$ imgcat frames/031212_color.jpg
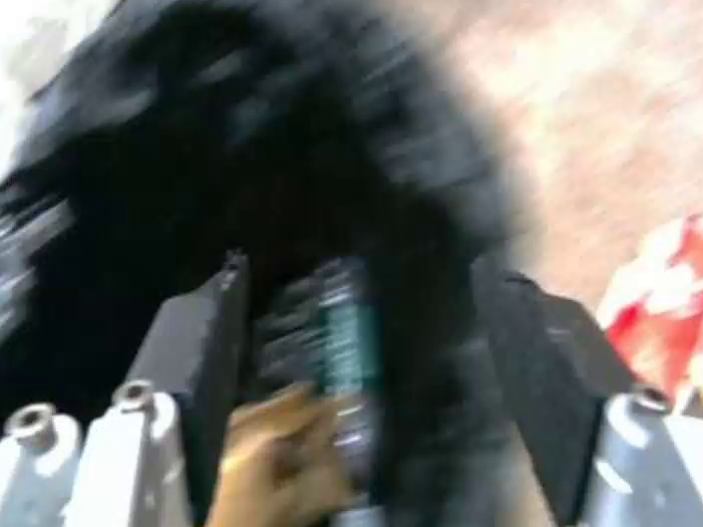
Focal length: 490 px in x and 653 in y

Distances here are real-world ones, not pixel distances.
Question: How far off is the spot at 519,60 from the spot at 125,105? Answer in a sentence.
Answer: The spot at 125,105 and the spot at 519,60 are 68.0 centimeters apart.

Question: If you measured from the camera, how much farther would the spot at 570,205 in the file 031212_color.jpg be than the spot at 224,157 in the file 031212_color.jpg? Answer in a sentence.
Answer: The depth of the spot at 570,205 in the file 031212_color.jpg exceeds that of the spot at 224,157 in the file 031212_color.jpg by 34.6 centimeters.

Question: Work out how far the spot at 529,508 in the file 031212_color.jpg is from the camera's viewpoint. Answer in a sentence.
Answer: The depth at the spot at 529,508 in the file 031212_color.jpg is 45.0 centimeters.

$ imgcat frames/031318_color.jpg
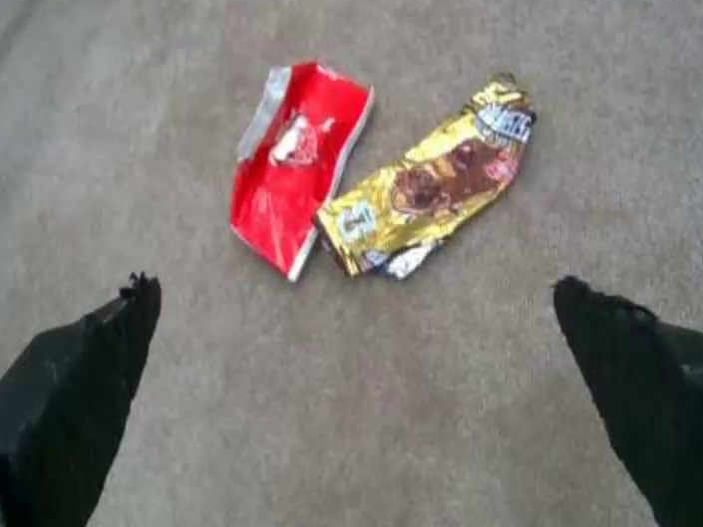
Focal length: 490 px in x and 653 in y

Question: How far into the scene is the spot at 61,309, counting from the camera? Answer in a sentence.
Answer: The range from the camera to the spot at 61,309 is 43.8 centimeters.

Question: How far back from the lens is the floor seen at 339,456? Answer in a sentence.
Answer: The image puts the floor seen at 339,456 at a depth of 32.5 centimeters.

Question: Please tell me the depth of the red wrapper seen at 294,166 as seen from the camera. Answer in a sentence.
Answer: Measured from the camera, the red wrapper seen at 294,166 is 41.0 centimeters away.

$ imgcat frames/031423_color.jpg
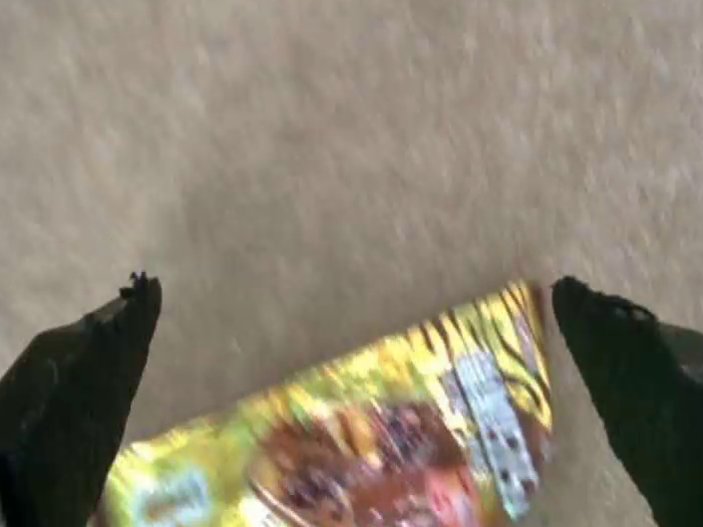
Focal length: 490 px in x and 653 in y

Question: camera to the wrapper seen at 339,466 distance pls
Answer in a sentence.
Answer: The range from the camera to the wrapper seen at 339,466 is 20.4 centimeters.

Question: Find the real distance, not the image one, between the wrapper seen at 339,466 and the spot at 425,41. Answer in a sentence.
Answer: Taking depth into account, the wrapper seen at 339,466 and the spot at 425,41 are 16.3 centimeters apart.

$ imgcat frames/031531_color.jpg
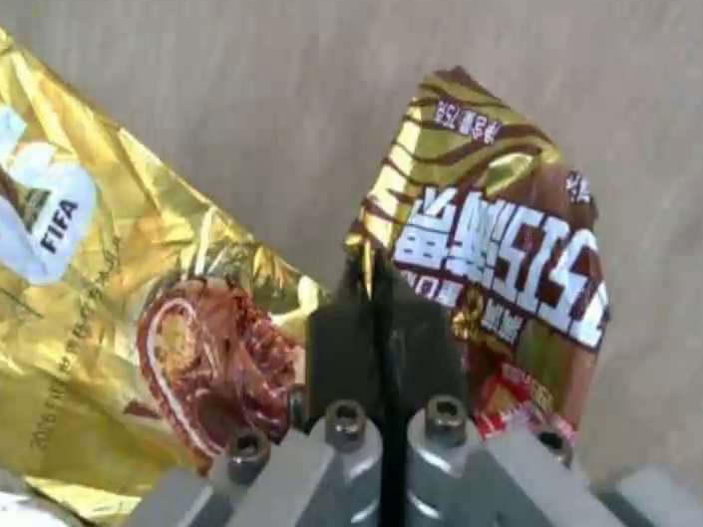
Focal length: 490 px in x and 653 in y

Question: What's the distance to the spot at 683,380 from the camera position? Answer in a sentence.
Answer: From the lens, the spot at 683,380 is about 20.9 centimeters away.

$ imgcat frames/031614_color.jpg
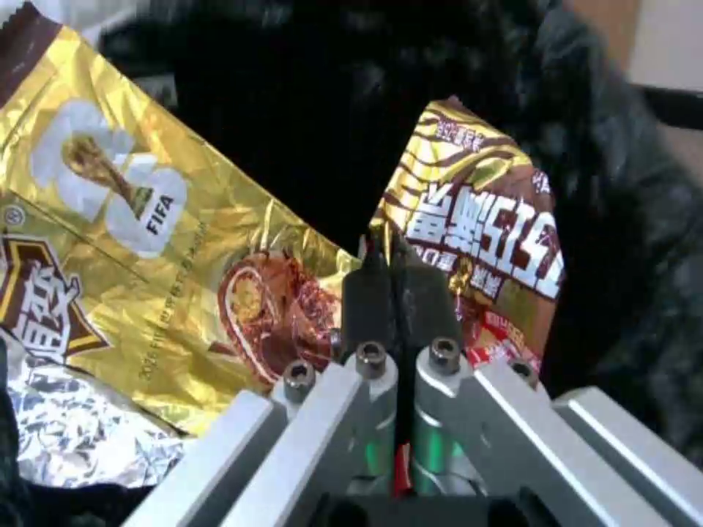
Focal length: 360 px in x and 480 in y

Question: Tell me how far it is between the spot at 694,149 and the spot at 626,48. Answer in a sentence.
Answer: The spot at 626,48 lies at a distance from the spot at 694,149 of about 17.5 centimeters.

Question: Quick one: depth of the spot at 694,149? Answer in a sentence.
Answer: From where the picture was taken, the spot at 694,149 is about 60.9 centimeters away.

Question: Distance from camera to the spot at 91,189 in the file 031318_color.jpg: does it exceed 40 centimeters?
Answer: yep

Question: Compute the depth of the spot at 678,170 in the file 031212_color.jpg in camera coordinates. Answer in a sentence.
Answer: The camera's distance to the spot at 678,170 in the file 031212_color.jpg comes out to 57.9 centimeters.

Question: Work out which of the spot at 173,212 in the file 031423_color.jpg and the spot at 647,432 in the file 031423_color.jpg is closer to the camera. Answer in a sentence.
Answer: Out of the spot at 173,212 in the file 031423_color.jpg and the spot at 647,432 in the file 031423_color.jpg, closest to the camera is the spot at 647,432 in the file 031423_color.jpg.

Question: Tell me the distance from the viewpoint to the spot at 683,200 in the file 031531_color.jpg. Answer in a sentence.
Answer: The distance between the lens and the spot at 683,200 in the file 031531_color.jpg is 23.2 centimeters.

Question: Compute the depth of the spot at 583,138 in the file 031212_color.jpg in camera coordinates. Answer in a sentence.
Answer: The camera is separated from the spot at 583,138 in the file 031212_color.jpg by 65.6 centimeters.

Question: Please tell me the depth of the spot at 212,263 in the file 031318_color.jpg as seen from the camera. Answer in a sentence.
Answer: The camera is separated from the spot at 212,263 in the file 031318_color.jpg by 42.5 centimeters.

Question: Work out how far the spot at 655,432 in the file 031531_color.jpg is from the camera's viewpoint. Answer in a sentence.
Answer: Seen from the camera, the spot at 655,432 in the file 031531_color.jpg lies at a depth of 20.2 centimeters.

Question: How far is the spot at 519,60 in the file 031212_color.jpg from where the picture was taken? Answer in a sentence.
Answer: The spot at 519,60 in the file 031212_color.jpg appears at a camera distance of 78.2 centimeters.

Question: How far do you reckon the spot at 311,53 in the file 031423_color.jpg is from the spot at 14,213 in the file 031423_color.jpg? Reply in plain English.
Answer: Straight-line distance, the spot at 311,53 in the file 031423_color.jpg to the spot at 14,213 in the file 031423_color.jpg: 16.5 centimeters.

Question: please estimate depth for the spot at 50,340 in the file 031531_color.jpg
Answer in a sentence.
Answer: Seen from the camera, the spot at 50,340 in the file 031531_color.jpg lies at a depth of 14.5 centimeters.

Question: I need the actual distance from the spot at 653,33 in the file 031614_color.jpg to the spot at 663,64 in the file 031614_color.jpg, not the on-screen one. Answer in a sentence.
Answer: The estimated distance from the spot at 663,64 in the file 031614_color.jpg to the spot at 653,33 in the file 031614_color.jpg is 4.5 centimeters.

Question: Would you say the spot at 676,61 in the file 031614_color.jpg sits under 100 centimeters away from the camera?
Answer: yep

